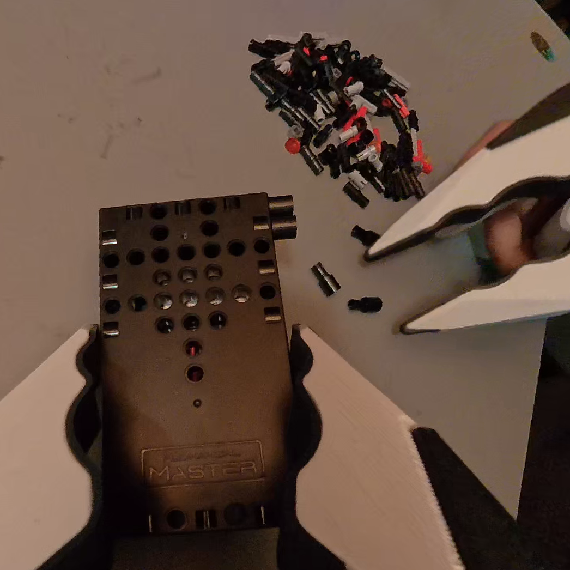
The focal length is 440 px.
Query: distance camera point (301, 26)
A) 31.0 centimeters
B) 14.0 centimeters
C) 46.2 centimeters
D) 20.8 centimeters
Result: A
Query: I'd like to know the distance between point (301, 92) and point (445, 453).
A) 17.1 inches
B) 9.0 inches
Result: B
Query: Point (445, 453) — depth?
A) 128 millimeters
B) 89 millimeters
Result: B
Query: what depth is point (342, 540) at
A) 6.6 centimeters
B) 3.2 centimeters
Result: A
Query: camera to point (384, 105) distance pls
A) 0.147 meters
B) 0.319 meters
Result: B
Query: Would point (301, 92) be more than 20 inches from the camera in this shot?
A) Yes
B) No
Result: B
